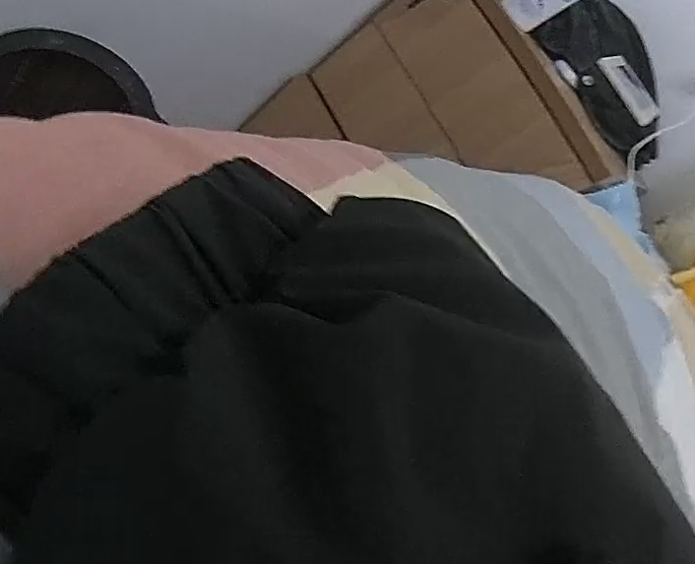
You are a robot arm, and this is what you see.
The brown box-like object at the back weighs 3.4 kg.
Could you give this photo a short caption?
Black garment on colourful bedding
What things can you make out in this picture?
There is black fabric with a gathered band, a multicoloured cloth, a brown box-like object with panels, a dark round-edged object, and a black item with a white object on it near a pale cable.
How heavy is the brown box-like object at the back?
The brown box-like object weighs 3.4 kg.
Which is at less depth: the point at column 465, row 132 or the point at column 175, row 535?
The nearer to the camera, of the point at column 465, row 132 and the point at column 175, row 535, is the point at column 175, row 535.
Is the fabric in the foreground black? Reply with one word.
Yes
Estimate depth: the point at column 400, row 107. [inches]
The point at column 400, row 107 appears at a camera distance of 33.1 inches.
